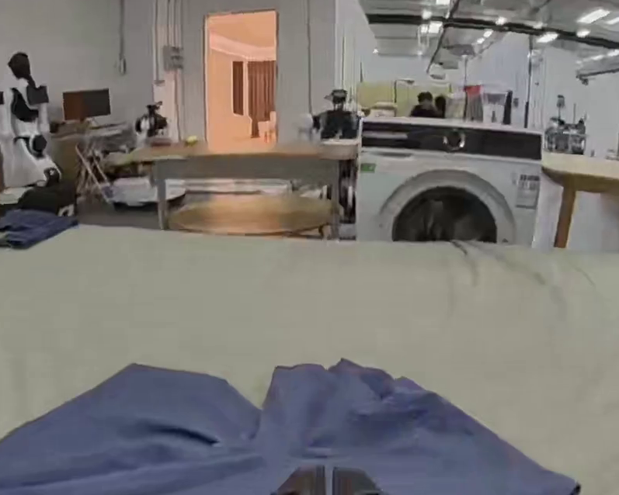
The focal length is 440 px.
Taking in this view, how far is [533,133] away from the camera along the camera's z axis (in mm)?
1236

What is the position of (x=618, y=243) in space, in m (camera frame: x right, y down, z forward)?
(2.630, -0.078, 3.170)

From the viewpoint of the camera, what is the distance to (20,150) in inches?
129.69

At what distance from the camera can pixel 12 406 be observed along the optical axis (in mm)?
404

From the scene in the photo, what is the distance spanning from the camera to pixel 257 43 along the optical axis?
20.864ft

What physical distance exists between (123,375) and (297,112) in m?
6.128

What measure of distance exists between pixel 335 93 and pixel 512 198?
173.3 centimetres

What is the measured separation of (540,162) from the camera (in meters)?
1.249

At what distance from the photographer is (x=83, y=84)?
5.190 m

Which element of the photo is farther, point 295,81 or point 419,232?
point 295,81

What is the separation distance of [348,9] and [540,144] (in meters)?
6.263

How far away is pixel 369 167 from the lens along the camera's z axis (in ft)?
4.474

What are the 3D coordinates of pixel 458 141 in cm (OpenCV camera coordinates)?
(45.4, -33.0, 128.3)

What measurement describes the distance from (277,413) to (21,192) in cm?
383.4

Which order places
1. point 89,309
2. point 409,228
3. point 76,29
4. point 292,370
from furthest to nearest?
1. point 76,29
2. point 409,228
3. point 89,309
4. point 292,370

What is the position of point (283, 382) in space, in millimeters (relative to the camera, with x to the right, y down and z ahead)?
(-29, 142, 452)

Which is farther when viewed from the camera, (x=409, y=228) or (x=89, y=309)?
(x=409, y=228)

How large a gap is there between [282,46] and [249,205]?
15.646 feet

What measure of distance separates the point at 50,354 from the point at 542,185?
1445 mm

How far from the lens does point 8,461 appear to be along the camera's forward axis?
318mm

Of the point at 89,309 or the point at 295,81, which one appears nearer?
the point at 89,309

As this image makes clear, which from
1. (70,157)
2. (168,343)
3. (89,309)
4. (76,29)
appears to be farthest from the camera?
(76,29)

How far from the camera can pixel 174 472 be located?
0.325 m
